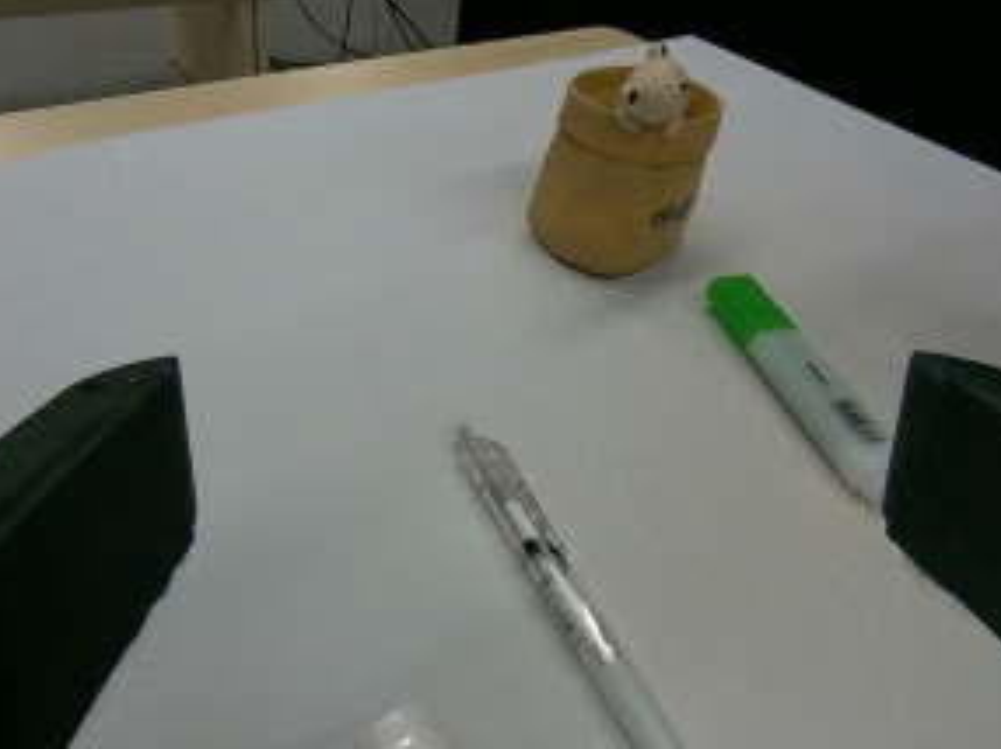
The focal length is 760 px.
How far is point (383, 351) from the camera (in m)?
0.302
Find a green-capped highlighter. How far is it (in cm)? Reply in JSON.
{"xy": [799, 379], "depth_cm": 29.7}
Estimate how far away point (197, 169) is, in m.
0.395
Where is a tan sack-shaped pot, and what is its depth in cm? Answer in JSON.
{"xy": [624, 173], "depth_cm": 32.8}
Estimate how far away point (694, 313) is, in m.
0.351
